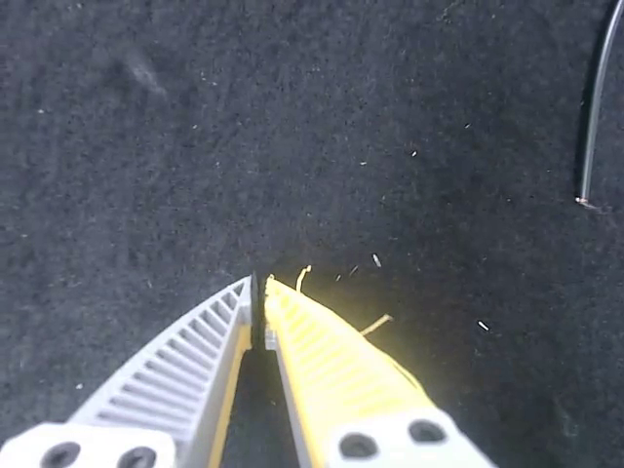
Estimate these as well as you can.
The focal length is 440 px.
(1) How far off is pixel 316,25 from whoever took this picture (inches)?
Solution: 5.3 in
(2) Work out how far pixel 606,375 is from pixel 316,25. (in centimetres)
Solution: 14.2 cm
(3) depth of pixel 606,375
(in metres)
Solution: 0.141 m
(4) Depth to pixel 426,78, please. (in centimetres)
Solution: 13.7 cm
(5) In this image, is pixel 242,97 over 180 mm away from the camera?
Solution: No
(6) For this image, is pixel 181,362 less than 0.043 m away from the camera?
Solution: No
